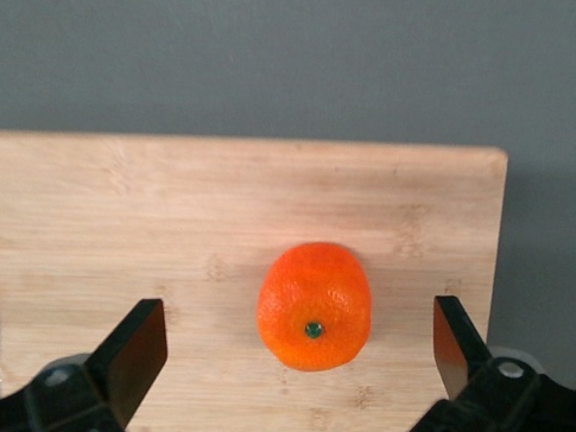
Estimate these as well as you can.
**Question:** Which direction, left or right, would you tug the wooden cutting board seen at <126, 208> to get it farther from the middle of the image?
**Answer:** left

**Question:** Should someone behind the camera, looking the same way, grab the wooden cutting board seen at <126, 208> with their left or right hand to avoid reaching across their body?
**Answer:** left

